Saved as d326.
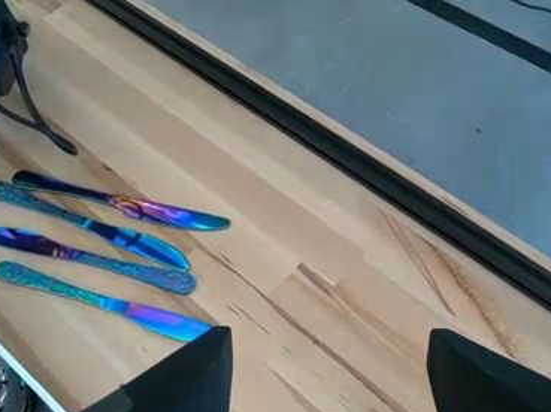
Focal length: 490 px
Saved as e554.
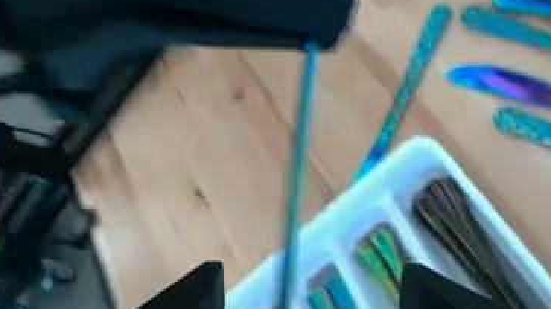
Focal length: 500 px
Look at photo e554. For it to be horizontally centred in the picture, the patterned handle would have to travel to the left.
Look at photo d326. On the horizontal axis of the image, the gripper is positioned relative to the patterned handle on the right.
